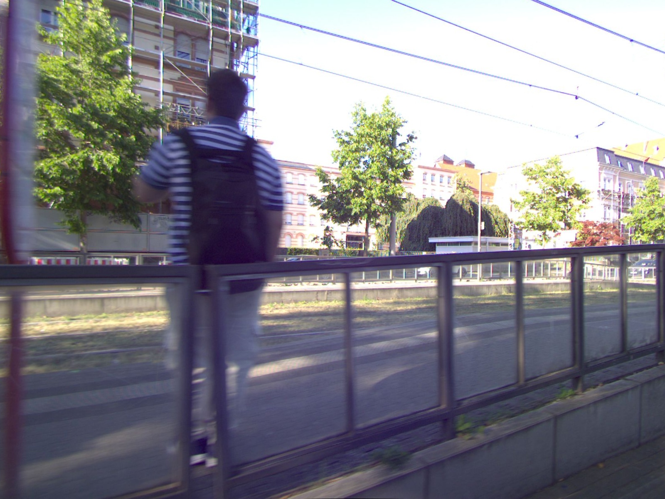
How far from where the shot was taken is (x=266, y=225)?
1.77 metres

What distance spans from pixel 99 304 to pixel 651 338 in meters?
9.52

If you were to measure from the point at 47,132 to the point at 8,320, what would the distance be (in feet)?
41.4

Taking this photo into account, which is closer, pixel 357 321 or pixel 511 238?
pixel 357 321

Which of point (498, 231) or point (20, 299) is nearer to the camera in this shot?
point (20, 299)

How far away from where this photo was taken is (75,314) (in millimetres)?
8431

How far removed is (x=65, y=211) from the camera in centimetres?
2123

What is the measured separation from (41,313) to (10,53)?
866 cm

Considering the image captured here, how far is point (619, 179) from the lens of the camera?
214ft

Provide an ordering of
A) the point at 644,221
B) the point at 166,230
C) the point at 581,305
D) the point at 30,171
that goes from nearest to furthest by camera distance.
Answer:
the point at 166,230, the point at 581,305, the point at 30,171, the point at 644,221

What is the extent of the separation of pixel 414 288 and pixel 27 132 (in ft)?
53.9

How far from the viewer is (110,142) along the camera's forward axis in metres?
21.4

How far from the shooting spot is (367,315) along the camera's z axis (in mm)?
8533

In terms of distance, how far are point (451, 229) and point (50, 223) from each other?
4453cm

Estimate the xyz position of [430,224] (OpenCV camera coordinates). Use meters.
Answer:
(11.82, -2.85, 48.57)

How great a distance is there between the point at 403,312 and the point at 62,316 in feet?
22.3

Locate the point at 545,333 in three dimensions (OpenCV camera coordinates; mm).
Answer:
(2190, 831, 4081)

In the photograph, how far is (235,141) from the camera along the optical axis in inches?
70.7

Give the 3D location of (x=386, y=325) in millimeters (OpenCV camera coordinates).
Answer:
(997, 1329, 7416)

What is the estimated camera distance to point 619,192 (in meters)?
64.9

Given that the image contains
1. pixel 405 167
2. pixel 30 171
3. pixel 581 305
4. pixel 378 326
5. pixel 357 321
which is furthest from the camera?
pixel 405 167

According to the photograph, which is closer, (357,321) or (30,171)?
(357,321)

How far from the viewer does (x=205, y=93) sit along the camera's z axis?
1825 millimetres
